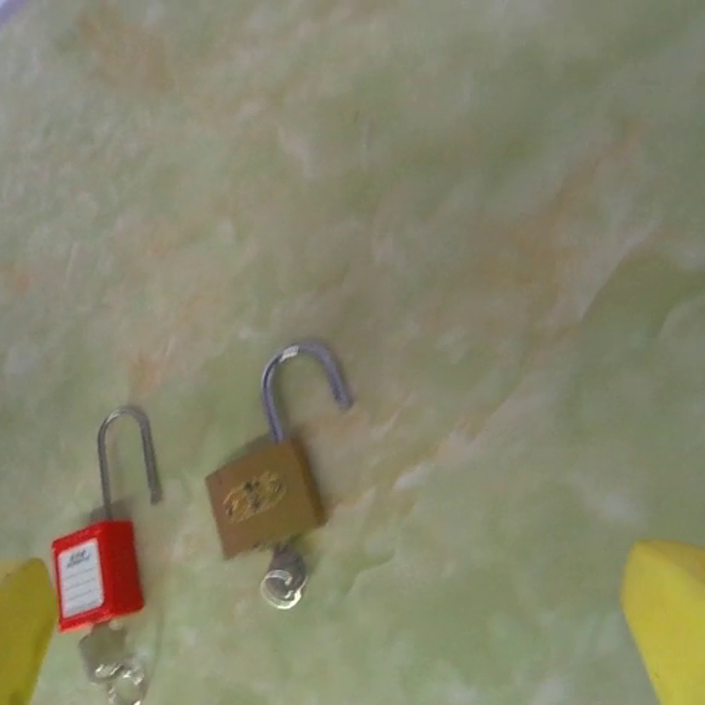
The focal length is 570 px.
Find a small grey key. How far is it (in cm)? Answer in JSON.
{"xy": [284, 575], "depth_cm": 24.6}
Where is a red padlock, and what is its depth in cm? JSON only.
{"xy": [96, 575], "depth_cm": 27.3}
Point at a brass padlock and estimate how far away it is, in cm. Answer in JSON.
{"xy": [263, 501], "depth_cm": 24.5}
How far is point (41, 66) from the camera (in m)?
0.429
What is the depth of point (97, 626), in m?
0.277
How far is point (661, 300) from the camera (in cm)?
20.4
